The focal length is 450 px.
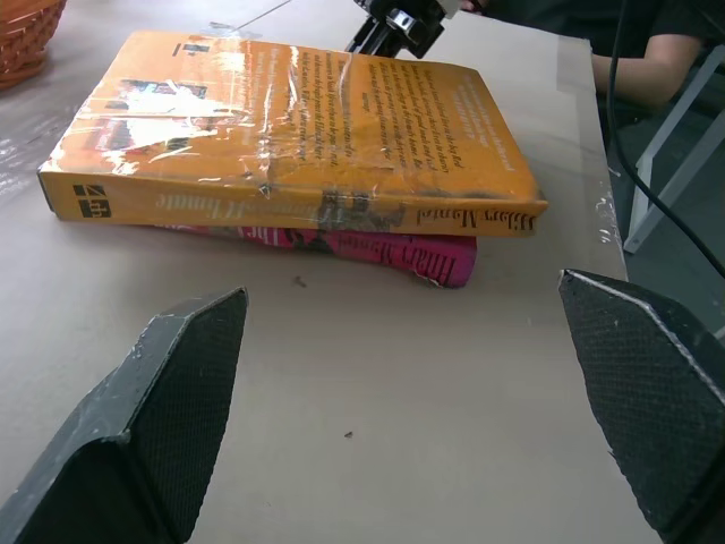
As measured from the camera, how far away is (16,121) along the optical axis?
27.3cm

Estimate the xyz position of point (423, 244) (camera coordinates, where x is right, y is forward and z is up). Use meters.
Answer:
(0.028, 0.209, 0.014)

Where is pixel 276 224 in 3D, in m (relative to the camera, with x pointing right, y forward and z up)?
(-0.037, 0.194, 0.021)

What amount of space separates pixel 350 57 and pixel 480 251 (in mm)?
147

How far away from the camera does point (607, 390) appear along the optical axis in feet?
0.266

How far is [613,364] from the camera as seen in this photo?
8.0cm

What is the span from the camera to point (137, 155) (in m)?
0.189

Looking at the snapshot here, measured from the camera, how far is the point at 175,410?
6.5 centimetres

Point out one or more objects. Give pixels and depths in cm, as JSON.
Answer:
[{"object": "pink book", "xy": [392, 249], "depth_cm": 21.3}]

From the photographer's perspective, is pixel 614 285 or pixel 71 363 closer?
pixel 614 285

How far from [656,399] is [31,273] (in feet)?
0.757

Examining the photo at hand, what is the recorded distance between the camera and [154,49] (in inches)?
10.05

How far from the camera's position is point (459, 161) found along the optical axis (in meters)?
0.222

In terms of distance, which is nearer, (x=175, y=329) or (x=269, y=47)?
(x=175, y=329)

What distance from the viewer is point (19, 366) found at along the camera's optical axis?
0.165m

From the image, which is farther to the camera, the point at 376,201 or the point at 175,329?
the point at 376,201

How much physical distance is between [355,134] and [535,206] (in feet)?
0.308

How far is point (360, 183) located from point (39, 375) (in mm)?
147
